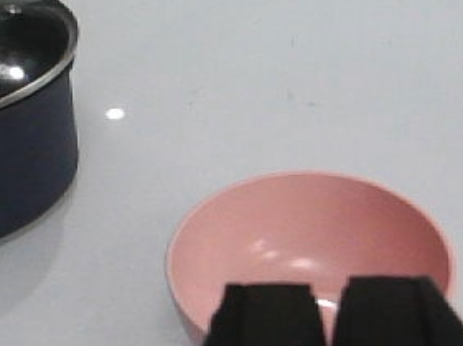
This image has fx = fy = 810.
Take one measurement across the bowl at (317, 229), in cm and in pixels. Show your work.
Real size ≈ 13.3 cm
Opposite edges: (166, 259), (449, 248)
Size in the image = √((449 − 166)² + (259 − 248)²) = 283 px
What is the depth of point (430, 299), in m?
0.10
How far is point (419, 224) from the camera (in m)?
0.41
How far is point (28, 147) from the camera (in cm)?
44.2
